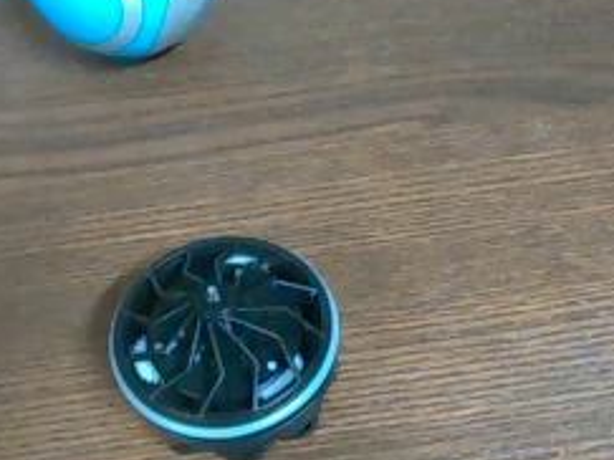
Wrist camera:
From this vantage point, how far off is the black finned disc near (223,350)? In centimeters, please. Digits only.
18.4
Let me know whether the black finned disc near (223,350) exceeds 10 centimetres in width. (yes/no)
No.
